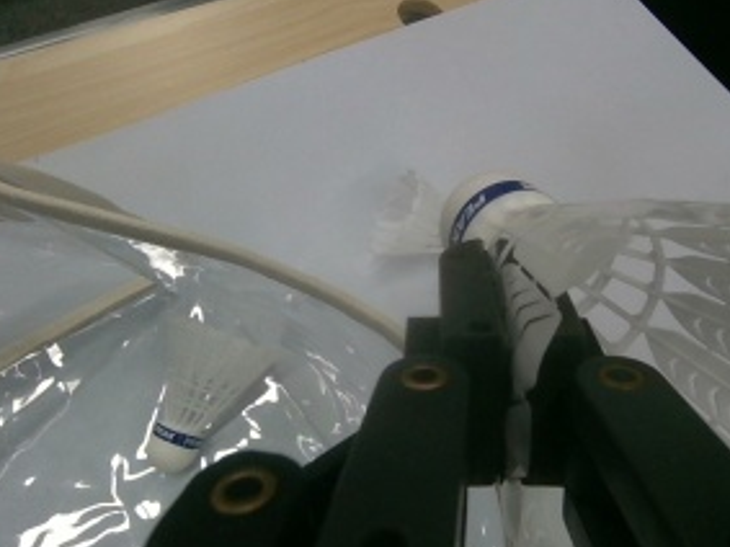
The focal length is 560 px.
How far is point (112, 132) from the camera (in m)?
0.376
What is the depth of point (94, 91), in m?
0.405
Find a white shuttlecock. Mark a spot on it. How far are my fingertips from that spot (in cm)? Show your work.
Where the fingertips would meet: at (484, 290), depth ≈ 11.4 cm
White shuttlecock: at (217, 365), depth ≈ 32.4 cm
Ahead = object depth - fingertip depth = 32.4 - 11.4 = 21.0 cm
Right of the fingertips ≈ -13.6 cm
Down from the fingertips ≈ 5.7 cm
Distance = √(ahead² + right² + down²) = √(21.0² + (-13.6)² + 5.7²) = 25.7 cm
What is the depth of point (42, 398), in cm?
30.2
